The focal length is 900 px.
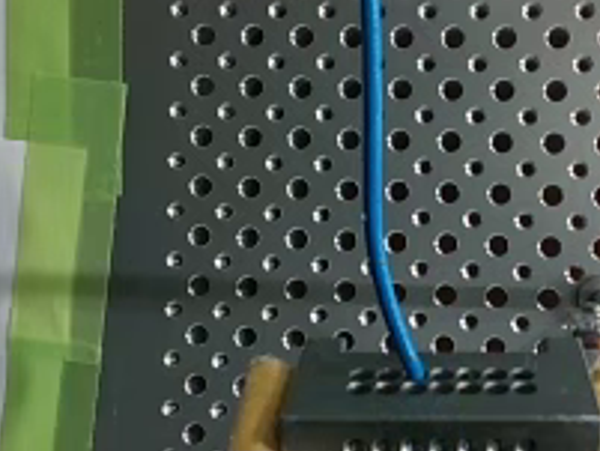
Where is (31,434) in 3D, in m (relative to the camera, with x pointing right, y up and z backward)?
(-0.107, -0.084, -0.380)

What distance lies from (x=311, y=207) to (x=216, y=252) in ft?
0.14

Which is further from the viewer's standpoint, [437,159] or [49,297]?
[49,297]

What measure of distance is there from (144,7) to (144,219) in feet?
0.27

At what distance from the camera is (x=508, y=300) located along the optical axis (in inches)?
12.97

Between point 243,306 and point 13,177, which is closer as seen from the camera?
point 243,306

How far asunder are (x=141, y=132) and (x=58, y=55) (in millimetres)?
46

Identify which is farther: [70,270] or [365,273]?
[70,270]

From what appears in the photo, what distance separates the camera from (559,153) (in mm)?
327

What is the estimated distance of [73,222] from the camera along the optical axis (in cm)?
37.7

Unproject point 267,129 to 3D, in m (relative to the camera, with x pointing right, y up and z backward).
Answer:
(-0.012, 0.037, -0.357)

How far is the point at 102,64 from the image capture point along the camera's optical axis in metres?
0.38

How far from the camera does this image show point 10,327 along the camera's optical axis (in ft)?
1.26

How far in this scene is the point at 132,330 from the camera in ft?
1.21

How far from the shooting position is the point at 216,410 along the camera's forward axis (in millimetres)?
364

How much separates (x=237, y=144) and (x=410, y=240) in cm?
7.8

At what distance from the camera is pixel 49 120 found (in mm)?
380
